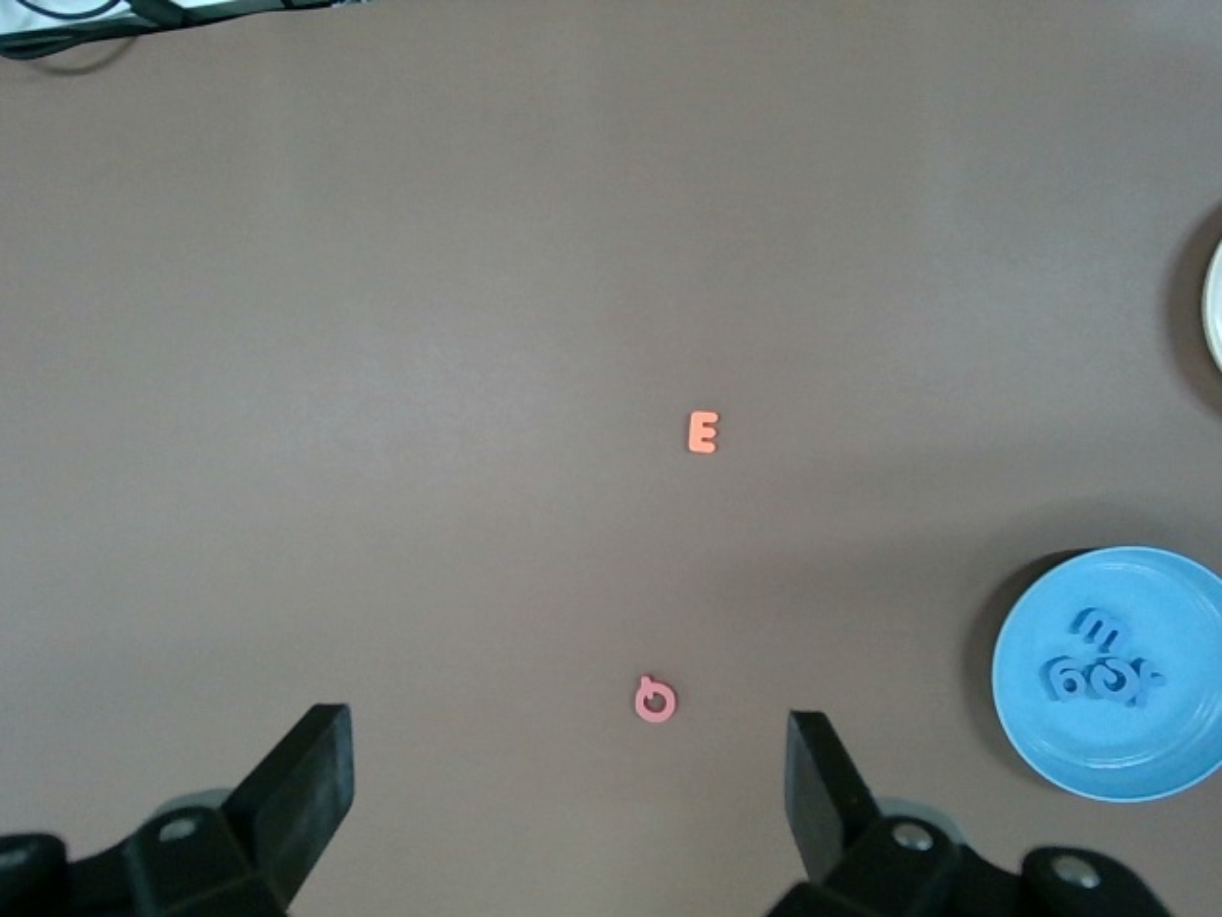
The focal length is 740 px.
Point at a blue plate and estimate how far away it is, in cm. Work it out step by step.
Location: (1110, 648)
Edge pixels: (1107, 549), (1107, 799)
Size in the image = 799 − 549 = 250 px
True size ≈ 19.6 cm
Distance from the camera = focal length × true size ÷ size in the image = 740 × 19.6 ÷ 250 = 58.0 cm
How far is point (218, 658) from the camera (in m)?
0.62
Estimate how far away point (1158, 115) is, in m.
0.56
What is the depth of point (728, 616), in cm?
59.6
